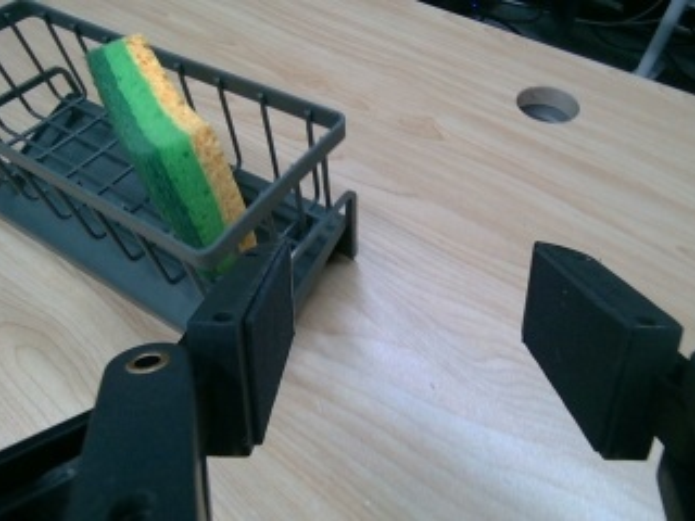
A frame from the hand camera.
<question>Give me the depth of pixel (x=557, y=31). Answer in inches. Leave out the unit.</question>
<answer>70</answer>
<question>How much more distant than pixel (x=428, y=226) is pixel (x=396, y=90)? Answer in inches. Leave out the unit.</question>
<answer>4</answer>
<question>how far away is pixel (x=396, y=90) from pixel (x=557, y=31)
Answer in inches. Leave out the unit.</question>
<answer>69</answer>
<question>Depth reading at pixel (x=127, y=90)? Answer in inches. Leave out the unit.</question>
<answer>7</answer>
